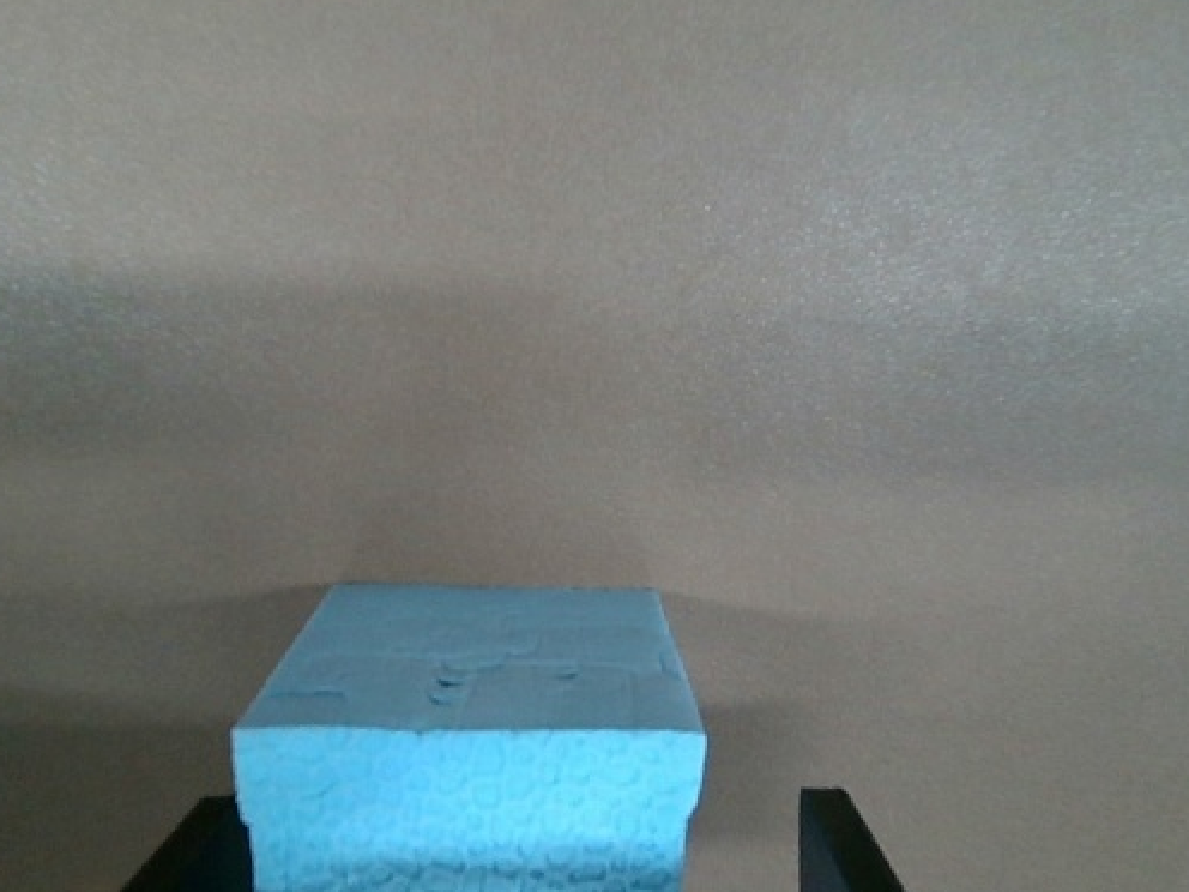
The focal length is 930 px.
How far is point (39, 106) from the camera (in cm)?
15.4
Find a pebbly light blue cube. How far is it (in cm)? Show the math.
Position in the image: (473, 761)
Edges: (243, 814), (689, 814)
Size in the image = 689 − 243 = 446 px
Actual size ≈ 5.7 cm
Depth = focal length × actual size / size in the image = 930 × 5.7 / 446 = 11.9 cm
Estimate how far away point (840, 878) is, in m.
0.124
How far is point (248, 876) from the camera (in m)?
0.144
